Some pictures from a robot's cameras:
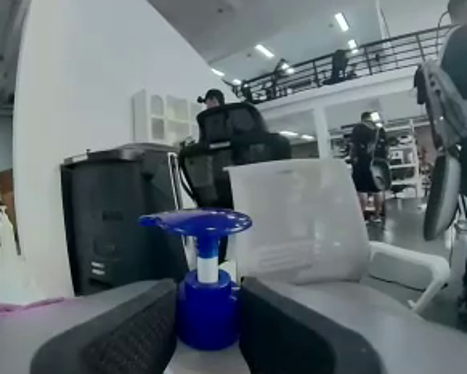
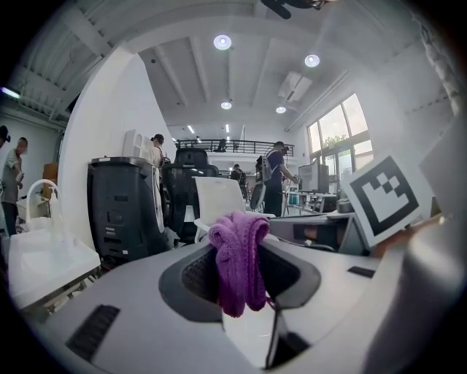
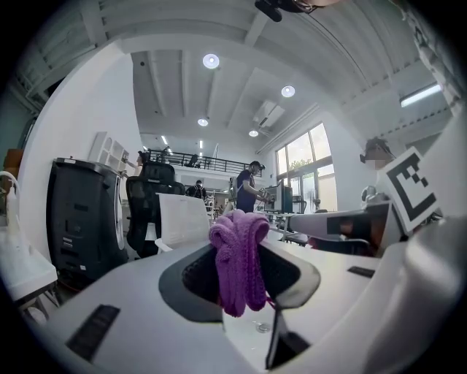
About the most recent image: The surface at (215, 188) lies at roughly 6.1m from the camera.
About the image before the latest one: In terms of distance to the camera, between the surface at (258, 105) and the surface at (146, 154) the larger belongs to the surface at (258, 105).
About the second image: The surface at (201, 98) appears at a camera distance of 4.4m.
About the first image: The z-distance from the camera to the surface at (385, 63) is 4.1m.
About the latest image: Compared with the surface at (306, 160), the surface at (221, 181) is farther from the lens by 1.5m.
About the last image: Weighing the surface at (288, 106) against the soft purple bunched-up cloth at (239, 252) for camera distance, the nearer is the soft purple bunched-up cloth at (239, 252).
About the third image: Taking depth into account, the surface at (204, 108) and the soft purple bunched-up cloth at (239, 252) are 6.0m apart.
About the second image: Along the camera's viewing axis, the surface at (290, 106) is 4.1m out.
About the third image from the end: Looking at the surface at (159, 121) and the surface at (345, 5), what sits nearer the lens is the surface at (159, 121).
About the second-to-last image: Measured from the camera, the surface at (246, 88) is 4.0m away.
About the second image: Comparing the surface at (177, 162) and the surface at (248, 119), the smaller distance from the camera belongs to the surface at (177, 162).
